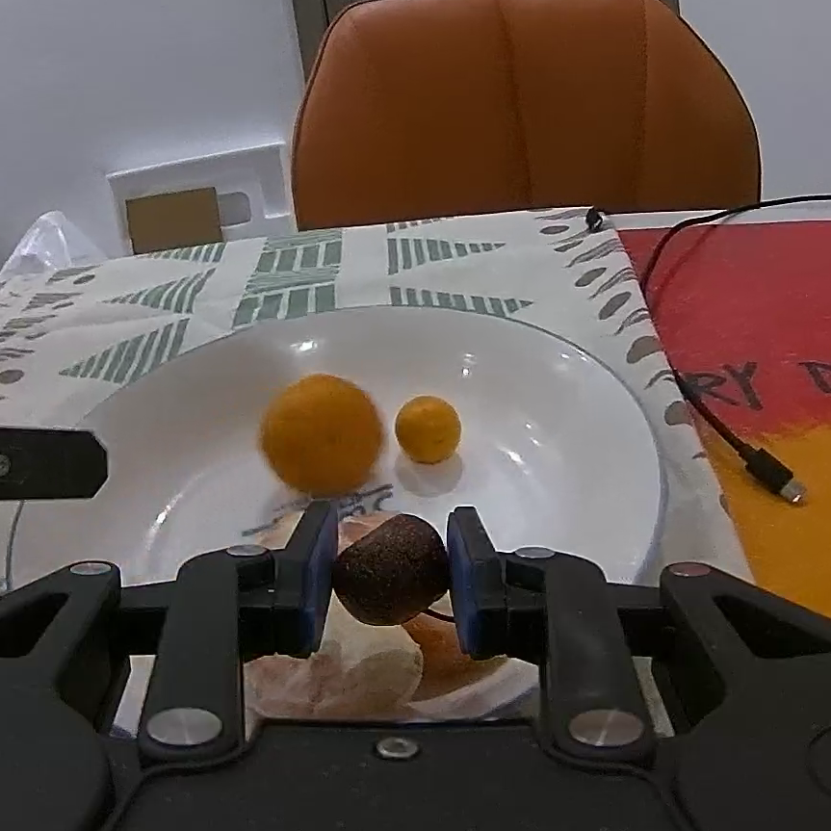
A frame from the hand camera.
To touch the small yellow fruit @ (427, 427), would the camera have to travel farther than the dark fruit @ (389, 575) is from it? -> yes
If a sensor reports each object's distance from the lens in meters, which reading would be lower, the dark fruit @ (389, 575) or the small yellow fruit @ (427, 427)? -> the dark fruit
